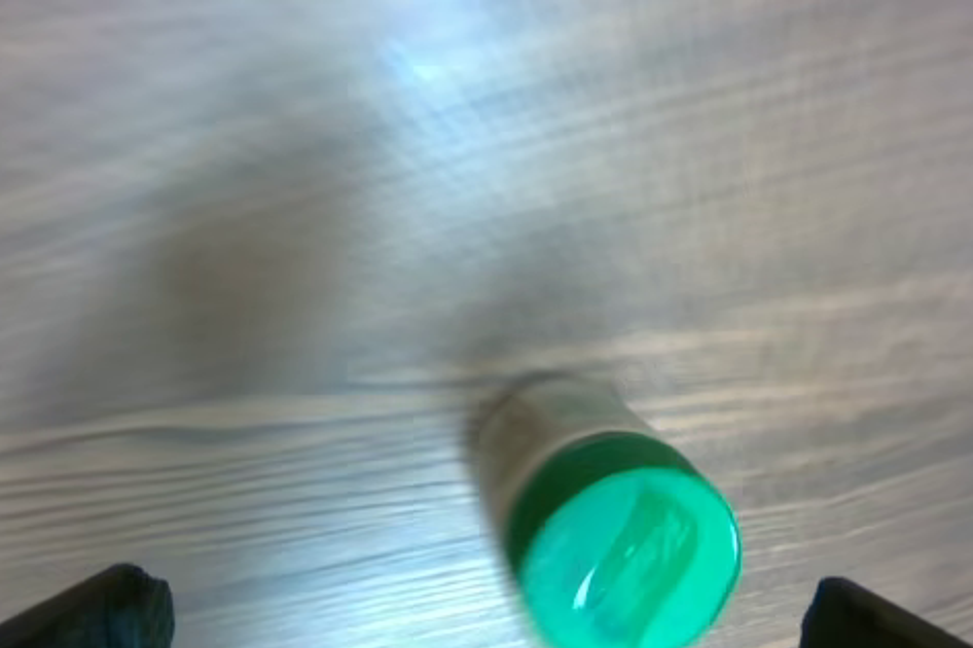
**Width across the green-lidded jar, please.
A. 4 cm B. 6 cm**
B

**What would a ruler say the green-lidded jar is, lengthwise?
A. 4 cm B. 10 cm C. 2 cm D. 6 cm**
B

